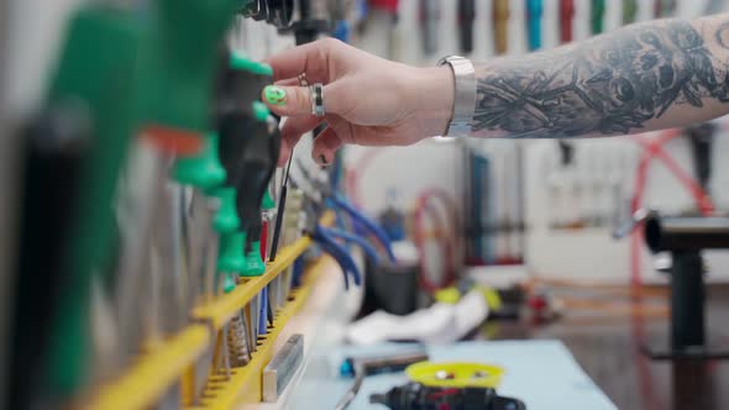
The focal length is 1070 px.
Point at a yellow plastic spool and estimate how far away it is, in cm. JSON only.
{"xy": [455, 374], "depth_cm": 89.4}
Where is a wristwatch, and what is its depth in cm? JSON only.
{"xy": [461, 95], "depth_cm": 78.3}
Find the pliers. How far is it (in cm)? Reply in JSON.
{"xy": [347, 209], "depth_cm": 103.9}
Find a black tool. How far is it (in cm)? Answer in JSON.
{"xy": [246, 136], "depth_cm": 56.3}
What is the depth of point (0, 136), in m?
0.464
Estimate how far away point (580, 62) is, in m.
0.822
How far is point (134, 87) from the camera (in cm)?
45.5
